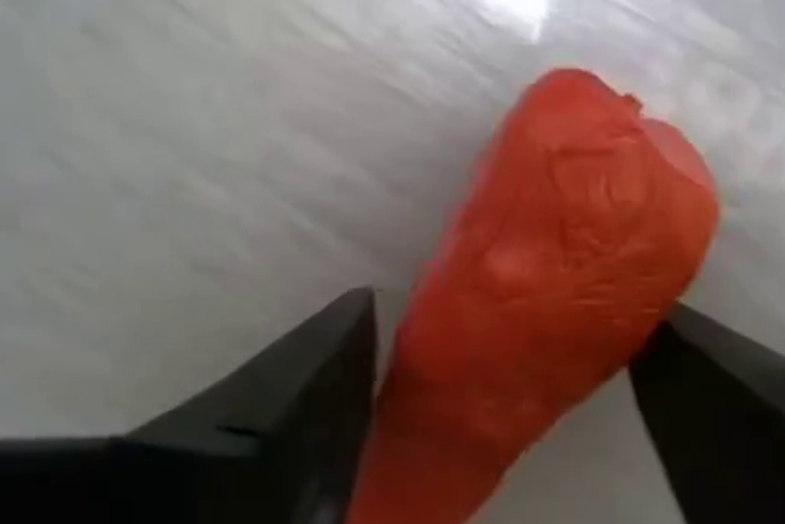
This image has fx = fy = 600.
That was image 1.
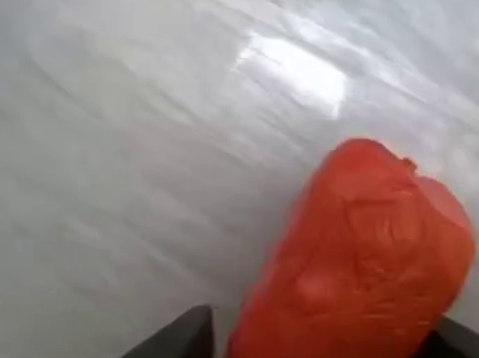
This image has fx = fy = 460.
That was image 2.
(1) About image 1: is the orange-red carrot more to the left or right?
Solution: right
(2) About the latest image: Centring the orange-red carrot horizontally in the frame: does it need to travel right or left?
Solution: left
